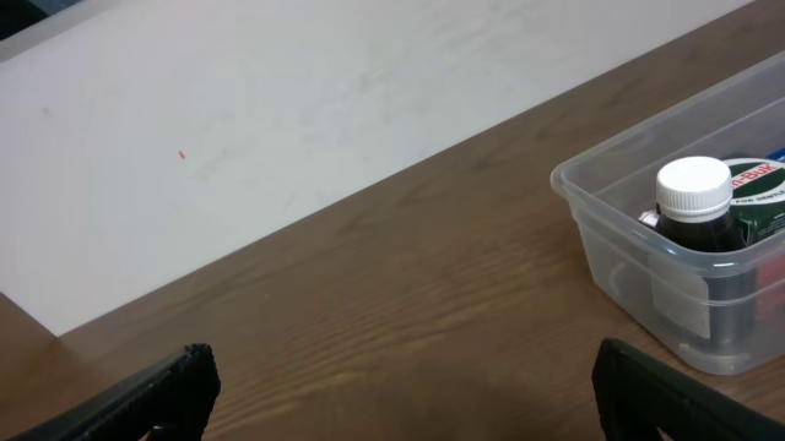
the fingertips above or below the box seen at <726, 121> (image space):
below
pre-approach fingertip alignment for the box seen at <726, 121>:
24.4 cm right and 1.0 cm up
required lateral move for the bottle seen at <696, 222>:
right
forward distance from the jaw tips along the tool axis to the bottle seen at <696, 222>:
10.6 cm
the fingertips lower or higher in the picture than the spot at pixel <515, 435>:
higher
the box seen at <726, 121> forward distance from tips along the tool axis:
22.3 cm
